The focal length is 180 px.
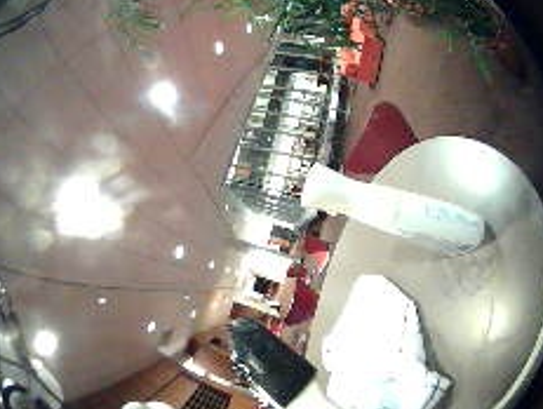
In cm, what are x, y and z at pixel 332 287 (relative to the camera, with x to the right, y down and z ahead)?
(27.7, 36.2, 72.9)

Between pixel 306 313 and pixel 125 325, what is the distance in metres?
3.05

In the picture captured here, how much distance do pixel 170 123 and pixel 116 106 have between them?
1.01 m

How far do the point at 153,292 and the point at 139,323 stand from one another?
689mm

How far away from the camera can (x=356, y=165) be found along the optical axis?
1.01 metres

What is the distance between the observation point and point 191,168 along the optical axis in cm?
331.5

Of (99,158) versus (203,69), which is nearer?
(99,158)

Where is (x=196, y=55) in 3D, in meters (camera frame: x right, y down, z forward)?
(-1.296, -2.837, 2.569)

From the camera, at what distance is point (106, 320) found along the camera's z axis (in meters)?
1.66

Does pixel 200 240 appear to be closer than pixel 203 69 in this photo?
No

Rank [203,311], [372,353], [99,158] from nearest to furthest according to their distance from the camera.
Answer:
1. [372,353]
2. [99,158]
3. [203,311]

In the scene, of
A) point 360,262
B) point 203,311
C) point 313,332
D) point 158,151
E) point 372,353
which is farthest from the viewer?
point 203,311

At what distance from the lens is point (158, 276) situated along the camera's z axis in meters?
2.85

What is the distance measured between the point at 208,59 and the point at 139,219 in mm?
3361

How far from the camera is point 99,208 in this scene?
1.58 meters

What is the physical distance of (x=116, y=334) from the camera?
5.887ft

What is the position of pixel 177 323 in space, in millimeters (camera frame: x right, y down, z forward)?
(-2329, 3032, 3585)

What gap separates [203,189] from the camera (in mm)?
3893

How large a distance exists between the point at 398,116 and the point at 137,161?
277.7 cm

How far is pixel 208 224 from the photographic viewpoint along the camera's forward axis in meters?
4.37

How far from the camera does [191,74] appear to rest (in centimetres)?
263.1

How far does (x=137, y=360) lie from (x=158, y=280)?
1982 millimetres

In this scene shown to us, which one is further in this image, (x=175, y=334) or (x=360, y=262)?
(x=175, y=334)
